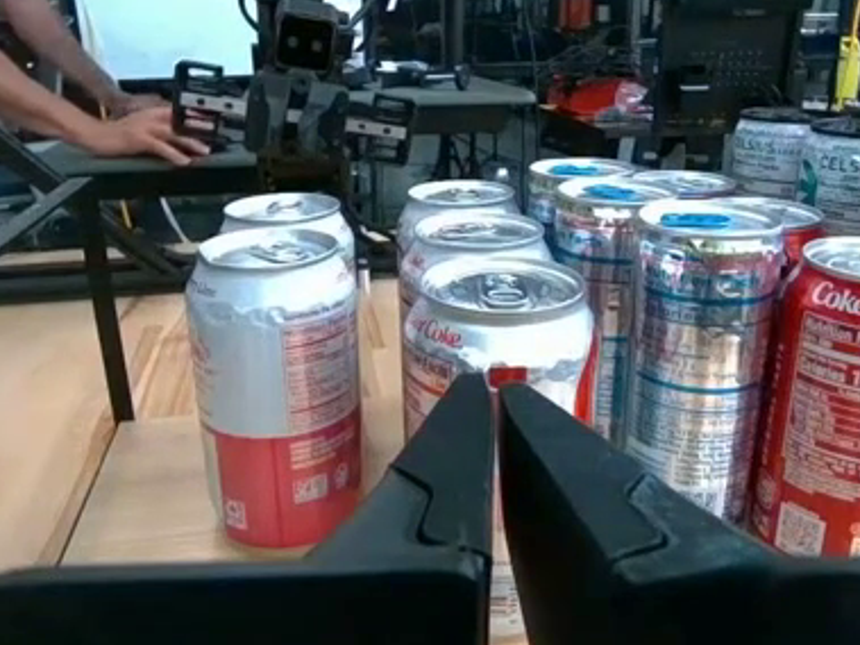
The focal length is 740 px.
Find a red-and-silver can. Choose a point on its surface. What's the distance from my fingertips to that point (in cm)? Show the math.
Where the fingertips would meet: pixel (512, 404), depth: about 10.9 cm
Red-and-silver can: pixel (280, 382), depth: about 26.8 cm
Forward = object depth - fingertip depth = 26.8 - 10.9 = 15.9 cm
Right of the fingertips: about -6.9 cm
Down from the fingertips: about 1.9 cm
Straight-line distance = sqrt(forward^2 + right^2 + down^2) = sqrt(15.9^2 + (-6.9)^2 + 1.9^2) = 17.4 cm
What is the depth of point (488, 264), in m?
0.260
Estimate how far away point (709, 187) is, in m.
0.380
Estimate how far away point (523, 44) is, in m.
3.513
